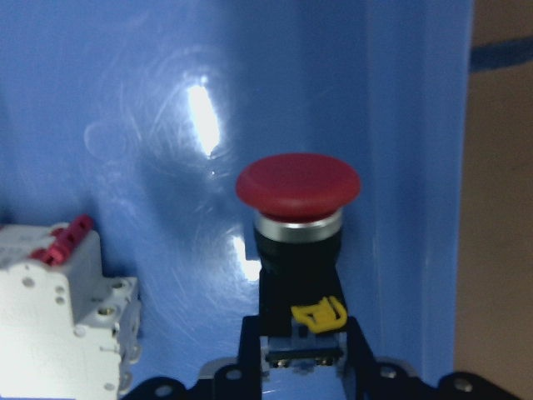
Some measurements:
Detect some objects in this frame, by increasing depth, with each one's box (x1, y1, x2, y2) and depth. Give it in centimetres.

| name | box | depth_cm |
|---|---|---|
| white circuit breaker | [0, 215, 141, 400] | 15.9 |
| blue plastic bin | [0, 0, 472, 386] | 16.1 |

